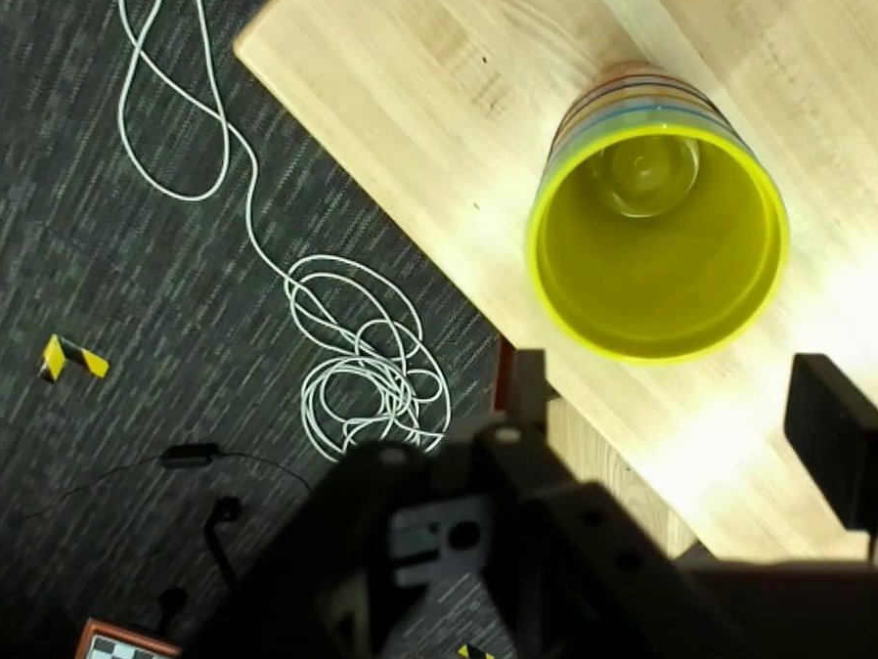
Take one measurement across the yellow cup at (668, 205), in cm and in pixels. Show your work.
Physical size ≈ 8.6 cm
Edges: (553, 317), (739, 138)
Apparent size = sqrt((739 - 553)^2 + (317 - 138)^2) = 258 px
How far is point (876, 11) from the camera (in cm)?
43.8
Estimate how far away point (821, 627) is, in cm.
8.4
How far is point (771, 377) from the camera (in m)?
0.55
